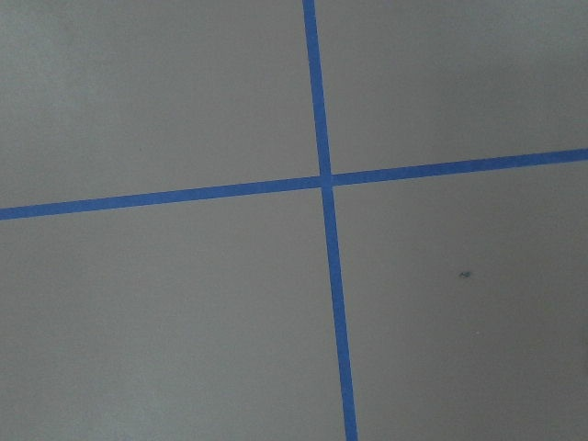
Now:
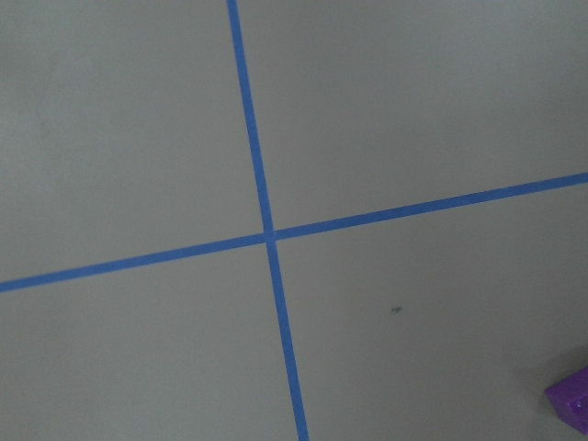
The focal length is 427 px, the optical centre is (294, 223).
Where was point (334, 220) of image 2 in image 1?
[402, 167]
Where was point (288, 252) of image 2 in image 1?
[345, 200]
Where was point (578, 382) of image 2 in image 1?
out of view
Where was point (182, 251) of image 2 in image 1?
[224, 190]
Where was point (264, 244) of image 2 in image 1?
[318, 189]
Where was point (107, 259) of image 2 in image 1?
[137, 193]
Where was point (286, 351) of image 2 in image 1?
[335, 311]
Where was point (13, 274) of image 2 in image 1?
[28, 202]
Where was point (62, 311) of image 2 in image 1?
[83, 248]
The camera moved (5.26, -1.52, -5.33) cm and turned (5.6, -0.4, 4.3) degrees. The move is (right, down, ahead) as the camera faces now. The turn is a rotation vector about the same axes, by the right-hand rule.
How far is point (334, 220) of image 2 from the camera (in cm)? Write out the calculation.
Same point in image 1: (402, 167)
Lens distortion: small
Corrected for the turn = (402, 167) rotated by (-5.6, 0.4, -4.3) degrees = (401, 201)
Shift in x = 401 - 334 = 67 px
Pixels from centre = 401 - 294 = 107 px
Depth = (focal length × move right - pixels from centre × move ahead) / shift = (427 × 5.26 - 107 × (-5.33)) / 67 = (2246.02 - (-570.31)) / 67 = 2816.33 / 67 = 42.0 cm
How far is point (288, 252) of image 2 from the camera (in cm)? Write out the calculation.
Same point in image 1: (345, 200)
Lens distortion: small
Corrected for the turn = (345, 200) rotated by (-5.6, 0.4, -4.3) degrees = (348, 238)
Shift in x = 348 - 288 = 60 px
Pixels from centre = 348 - 294 = 54 px
Depth = (focal length × move right - pixels from centre × move ahead) / shift = (427 × 5.26 - 54 × (-5.33)) / 60 = (2246.02 - (-287.82)) / 60 = 2533.84 / 60 = 42.2 cm
